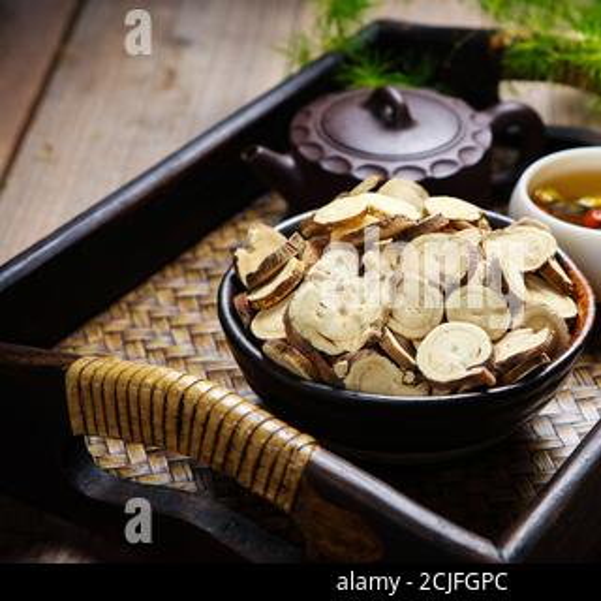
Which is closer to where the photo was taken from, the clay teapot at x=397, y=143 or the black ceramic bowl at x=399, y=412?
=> The black ceramic bowl is nearer the lens.
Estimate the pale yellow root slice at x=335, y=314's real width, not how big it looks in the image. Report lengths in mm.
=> 34 millimeters, roughly.
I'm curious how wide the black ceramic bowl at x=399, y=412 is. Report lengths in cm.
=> That'd be about 11.0 centimeters.
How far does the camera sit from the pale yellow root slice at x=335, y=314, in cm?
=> 67.2 centimeters from the camera.
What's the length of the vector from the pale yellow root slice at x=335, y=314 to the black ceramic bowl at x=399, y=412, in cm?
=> They're about 4.2 centimeters apart.
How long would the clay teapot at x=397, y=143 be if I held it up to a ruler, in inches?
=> Around 5.0 inches long.
